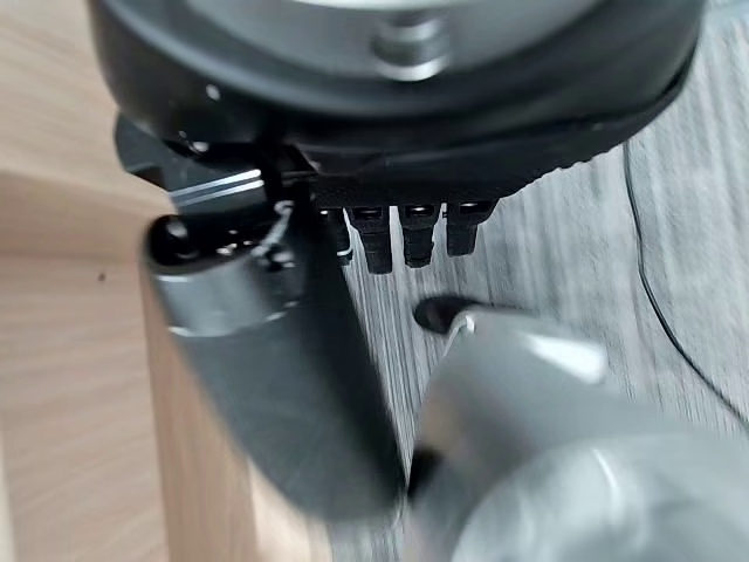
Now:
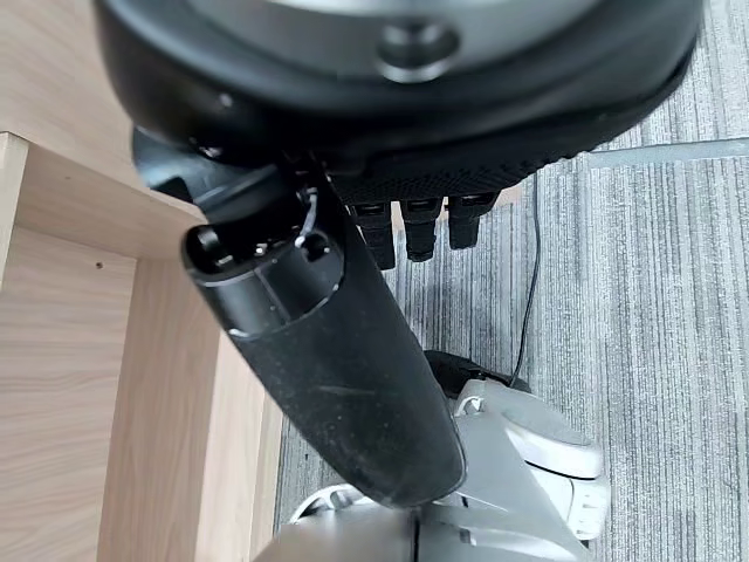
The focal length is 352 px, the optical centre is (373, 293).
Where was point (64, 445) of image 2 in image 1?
[111, 457]
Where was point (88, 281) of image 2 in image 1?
[93, 294]
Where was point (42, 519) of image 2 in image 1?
[105, 529]
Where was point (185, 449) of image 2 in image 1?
[226, 441]
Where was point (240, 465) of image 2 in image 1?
hidden
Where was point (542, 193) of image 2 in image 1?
hidden
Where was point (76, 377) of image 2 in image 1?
[106, 391]
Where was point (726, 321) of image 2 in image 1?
out of view
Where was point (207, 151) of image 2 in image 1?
on the gripper
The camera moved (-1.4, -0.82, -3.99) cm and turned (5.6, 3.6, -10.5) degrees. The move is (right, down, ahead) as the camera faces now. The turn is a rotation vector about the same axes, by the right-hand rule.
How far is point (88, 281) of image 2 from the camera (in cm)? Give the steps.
In image 1: (93, 294)
Lens distortion: small
Corrected for the turn = (93, 294) rotated by (-5.6, -3.6, 10.5) degrees = (57, 273)
Disparity in x = 57 − 88 = -31 px
Pixels from centre = 57 − 373 = -316 px
Depth = (focal length × move right − pixels from centre × move ahead) ÷ disparity = (352 × (-1.4) − (-316) × (-3.99)) ÷ (-31) = (-492.8 − 1260.84) ÷ (-31) = -1753.64 ÷ (-31) = 56.6 cm
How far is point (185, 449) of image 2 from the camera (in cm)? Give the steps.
In image 1: (226, 441)
Lens distortion: small
Corrected for the turn = (226, 441) rotated by (-5.6, -3.6, 10.5) degrees = (162, 454)
Disparity in x = 162 − 185 = -23 px
Pixels from centre = 162 − 373 = -211 px
Depth = (focal length × move right − pixels from centre × move ahead) ÷ disparity = (352 × (-1.4) − (-211) × (-3.99)) ÷ (-23) = (-492.8 − 841.89) ÷ (-23) = -1334.69 ÷ (-23) = 58.0 cm
